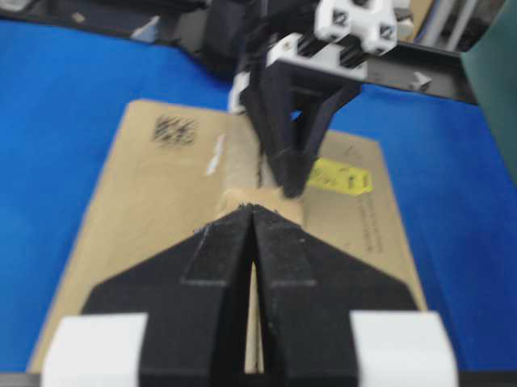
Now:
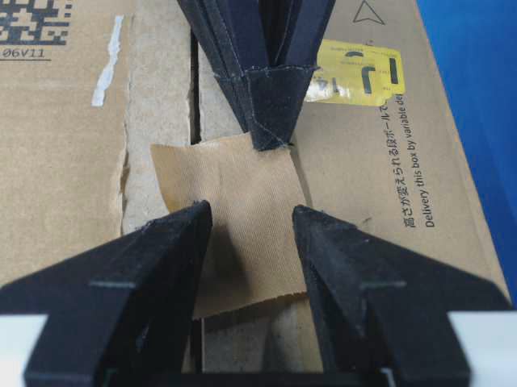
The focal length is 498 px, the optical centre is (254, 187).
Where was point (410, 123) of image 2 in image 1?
[373, 206]
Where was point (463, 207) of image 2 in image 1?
[398, 247]
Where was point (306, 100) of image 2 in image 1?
[316, 186]
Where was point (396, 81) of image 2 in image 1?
[367, 186]
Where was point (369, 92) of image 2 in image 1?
[351, 188]
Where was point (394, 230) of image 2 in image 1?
[360, 251]
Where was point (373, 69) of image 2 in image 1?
[354, 178]
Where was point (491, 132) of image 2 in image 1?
[434, 247]
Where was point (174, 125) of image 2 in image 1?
[249, 187]
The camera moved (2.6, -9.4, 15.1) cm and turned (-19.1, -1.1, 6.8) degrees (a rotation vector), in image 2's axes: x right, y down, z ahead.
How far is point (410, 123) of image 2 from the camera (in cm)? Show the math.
Same point in image 1: (373, 206)
Lens distortion: small
With the camera's turn undone = (373, 206) rotated by (19.1, 1.1, -6.8) degrees = (381, 20)
Disparity in y = 20 - 123 = -103 px
Pixels from centre = 20 - 187 = -167 px
Depth = (focal length * move down - pixels from centre * move ahead) / disparity = (498 * (-9.4) - (-167) * 15.1) / (-103) = (-4681.2 - (-2521.7)) / (-103) = -2159.5 / (-103) = 21.0 cm
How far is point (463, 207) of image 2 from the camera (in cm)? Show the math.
Same point in image 1: (398, 247)
Lens distortion: small
With the camera's turn undone = (398, 247) rotated by (19.1, 1.1, -6.8) degrees = (408, 60)
Disparity in y = 60 - 207 = -147 px
Pixels from centre = 60 - 187 = -127 px
Depth = (focal length * move down - pixels from centre * move ahead) / disparity = (498 * (-9.4) - (-127) * 15.1) / (-147) = (-4681.2 - (-1917.7)) / (-147) = -2763.5 / (-147) = 18.8 cm
